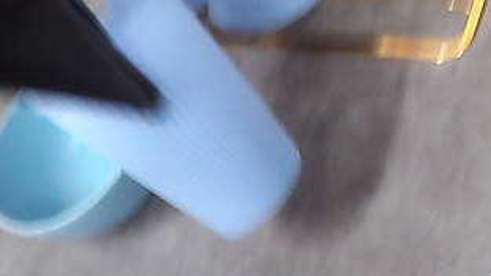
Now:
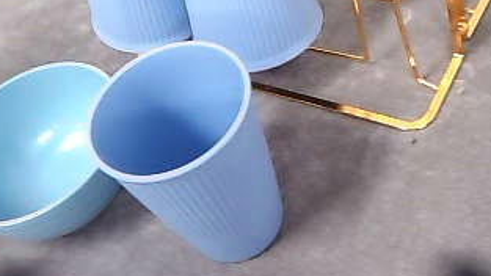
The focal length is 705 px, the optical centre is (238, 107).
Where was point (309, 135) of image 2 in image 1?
[343, 85]
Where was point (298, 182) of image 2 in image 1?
[339, 134]
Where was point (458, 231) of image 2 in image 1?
out of view
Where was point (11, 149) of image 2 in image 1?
[51, 151]
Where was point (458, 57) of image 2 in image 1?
out of view
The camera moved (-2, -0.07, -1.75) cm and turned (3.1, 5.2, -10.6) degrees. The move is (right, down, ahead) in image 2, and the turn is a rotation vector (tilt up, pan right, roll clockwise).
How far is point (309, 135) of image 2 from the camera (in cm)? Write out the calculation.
In image 1: (343, 85)
Lens distortion: small
Without the rotation = (343, 85) rotated by (-3.1, -5.2, 10.6) degrees = (277, 137)
Disparity in x = 277 - 309 = -32 px
Pixels from centre = 277 - 238 = 39 px
Depth = (focal length * move right - pixels from centre * move ahead) / disparity = (705 * (-2) - 39 * (-1.75)) / (-32) = (-1410 - (-68.25)) / (-32) = -1341.75 / (-32) = 41.9 cm
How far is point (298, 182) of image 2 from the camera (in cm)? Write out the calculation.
In image 1: (339, 134)
Lens distortion: small
Without the rotation = (339, 134) rotated by (-3.1, -5.2, 10.6) degrees = (265, 184)
Disparity in x = 265 - 298 = -33 px
Pixels from centre = 265 - 238 = 27 px
Depth = (focal length * move right - pixels from centre * move ahead) / disparity = (705 * (-2) - 27 * (-1.75)) / (-33) = (-1410 - (-47.25)) / (-33) = -1362.75 / (-33) = 41.3 cm
